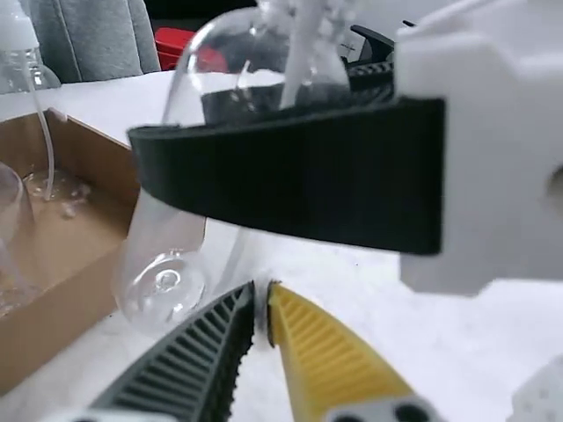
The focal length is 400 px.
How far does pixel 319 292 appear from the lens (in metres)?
0.279

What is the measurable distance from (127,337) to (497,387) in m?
0.222

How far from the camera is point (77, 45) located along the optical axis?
0.444 metres

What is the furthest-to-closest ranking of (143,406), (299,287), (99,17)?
(99,17)
(299,287)
(143,406)

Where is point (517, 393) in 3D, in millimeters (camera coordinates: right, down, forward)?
(142, 111, 240)

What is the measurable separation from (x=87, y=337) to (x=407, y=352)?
0.191 metres

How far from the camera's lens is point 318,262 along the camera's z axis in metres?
0.303

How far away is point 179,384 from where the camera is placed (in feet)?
0.276

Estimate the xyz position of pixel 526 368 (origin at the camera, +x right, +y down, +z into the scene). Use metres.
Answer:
(0.157, 0.102, 0.256)

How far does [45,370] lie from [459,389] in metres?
0.230

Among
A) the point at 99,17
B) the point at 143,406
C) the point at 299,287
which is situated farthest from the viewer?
the point at 99,17

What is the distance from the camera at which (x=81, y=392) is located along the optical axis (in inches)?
7.86

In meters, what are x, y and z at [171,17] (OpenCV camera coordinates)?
(-0.496, -0.859, 1.767)

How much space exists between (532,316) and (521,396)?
0.082 m

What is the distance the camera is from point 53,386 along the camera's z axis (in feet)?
0.654

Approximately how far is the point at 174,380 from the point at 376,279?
23.4 centimetres

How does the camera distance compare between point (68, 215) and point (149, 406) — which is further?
point (68, 215)

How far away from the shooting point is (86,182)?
0.335 m

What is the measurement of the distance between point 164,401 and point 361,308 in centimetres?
21.1

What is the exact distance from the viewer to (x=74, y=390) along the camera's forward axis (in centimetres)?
19.9

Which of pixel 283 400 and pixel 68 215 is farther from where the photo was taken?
pixel 68 215

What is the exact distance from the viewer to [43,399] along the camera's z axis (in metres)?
0.194

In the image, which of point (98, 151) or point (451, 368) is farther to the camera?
point (98, 151)
